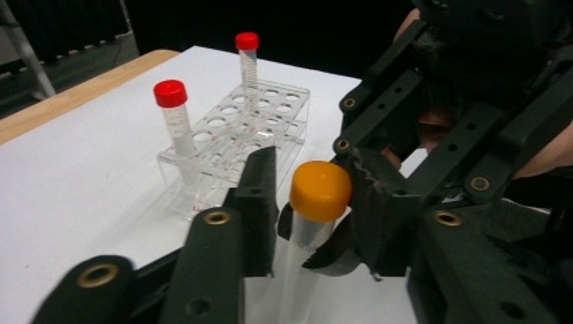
[request] Could you tell me the width of the red cap @ column 169, row 92? Use a full sentence.
[reply] Measured across, the red cap @ column 169, row 92 comes to 2.0 cm.
[request] In this picture, how far from the camera is the red cap @ column 169, row 92? Use a full sentence.
[reply] From the viewpoint of this photo, the red cap @ column 169, row 92 is 19.6 cm away.
